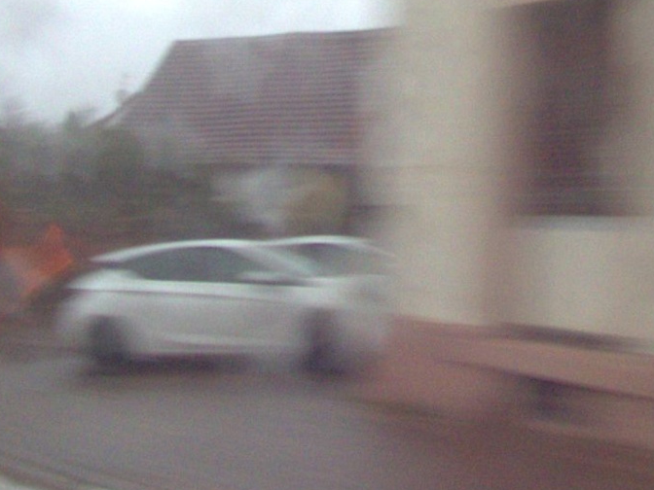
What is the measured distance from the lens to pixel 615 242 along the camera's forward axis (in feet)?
20.9

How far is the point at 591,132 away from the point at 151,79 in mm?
36559

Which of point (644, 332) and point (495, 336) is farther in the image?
point (495, 336)

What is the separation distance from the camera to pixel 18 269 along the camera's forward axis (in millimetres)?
19799

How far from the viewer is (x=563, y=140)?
6662mm

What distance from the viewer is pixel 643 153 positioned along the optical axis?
19.9ft

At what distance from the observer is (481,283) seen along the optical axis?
23.0 feet

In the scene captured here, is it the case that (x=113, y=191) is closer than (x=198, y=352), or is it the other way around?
(x=198, y=352)

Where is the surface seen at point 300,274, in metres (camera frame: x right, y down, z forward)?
(-0.29, 0.31, 10.43)

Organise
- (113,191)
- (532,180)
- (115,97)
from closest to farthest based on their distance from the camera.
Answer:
(532,180) < (113,191) < (115,97)

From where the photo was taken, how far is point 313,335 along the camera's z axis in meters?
10.2

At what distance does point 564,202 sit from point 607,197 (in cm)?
34

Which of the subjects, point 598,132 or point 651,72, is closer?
point 651,72

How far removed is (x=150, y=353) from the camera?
10811 mm

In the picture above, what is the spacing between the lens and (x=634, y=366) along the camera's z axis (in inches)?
244

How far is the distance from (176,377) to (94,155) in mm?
11784

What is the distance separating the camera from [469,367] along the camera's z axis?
6998 mm

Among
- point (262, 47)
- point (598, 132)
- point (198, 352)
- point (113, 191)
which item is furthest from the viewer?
point (262, 47)

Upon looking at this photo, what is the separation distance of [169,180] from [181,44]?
65.9ft

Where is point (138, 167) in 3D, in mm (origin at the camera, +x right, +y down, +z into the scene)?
(-4297, -1716, 22103)

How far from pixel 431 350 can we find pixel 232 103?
31.6m

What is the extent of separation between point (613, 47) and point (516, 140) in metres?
0.95

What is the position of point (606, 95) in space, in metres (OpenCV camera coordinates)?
(1.84, -0.96, 6.36)
